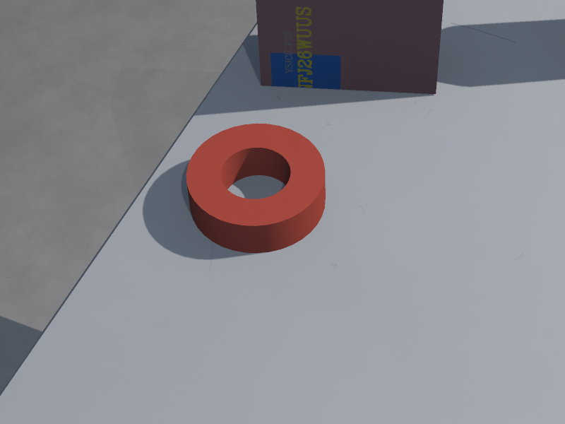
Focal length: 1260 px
[request] Tell me the distance between the camera and pixel (229, 164).
(A) 198 cm (B) 58 cm (C) 108 cm
[reply] B
[request] what is distance between pixel (330, 2) and pixel (320, 37)
Answer in centimetres. Round it.
[reply] 2 cm
[request] How far is pixel (229, 164) located from pixel (367, 307)?
(A) 10 cm (B) 16 cm (C) 6 cm
[reply] A
[request] What's the range from the camera to pixel (57, 398)?
(A) 52 cm (B) 198 cm (C) 27 cm (D) 101 cm
[reply] A
[request] For this image, is the camera closer to pixel (320, 37) or not, when compared with pixel (241, 34)?
(A) Yes (B) No
[reply] A
[request] Along the viewing direction, how far away is pixel (367, 307)?
(A) 19 cm (B) 55 cm (C) 32 cm (D) 11 cm
[reply] B
[request] How far is pixel (330, 2) from where the picture was taken?
(A) 121 cm (B) 59 cm (C) 248 cm (D) 506 cm
[reply] B
